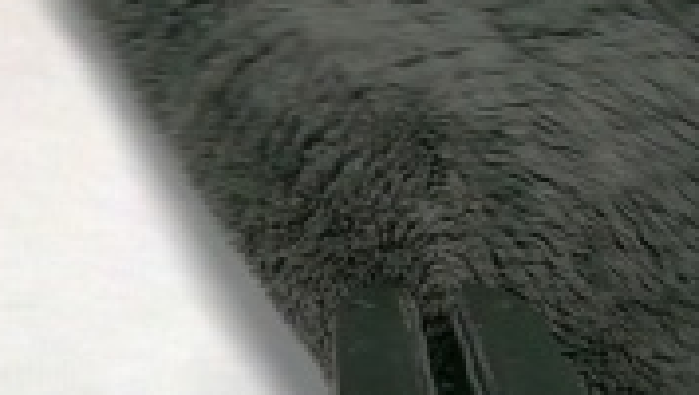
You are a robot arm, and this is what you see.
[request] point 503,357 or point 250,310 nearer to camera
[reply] Going with point 503,357.
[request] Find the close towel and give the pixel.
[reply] 621,116
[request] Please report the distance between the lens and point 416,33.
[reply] About 0.180 m.
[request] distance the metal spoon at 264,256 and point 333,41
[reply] I can't spot any metal spoon.
